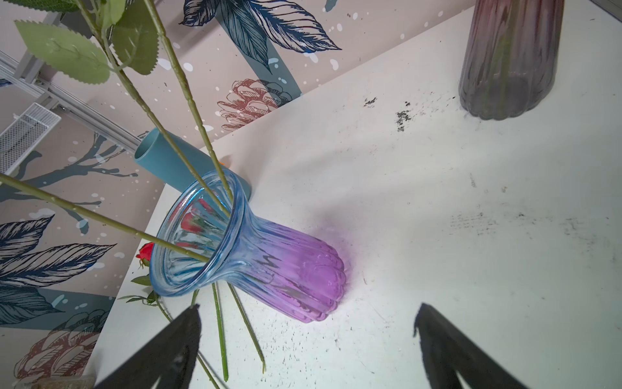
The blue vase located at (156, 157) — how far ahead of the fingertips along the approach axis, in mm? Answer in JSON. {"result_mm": 297}
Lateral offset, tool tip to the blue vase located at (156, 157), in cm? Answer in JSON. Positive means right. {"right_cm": -25.7}
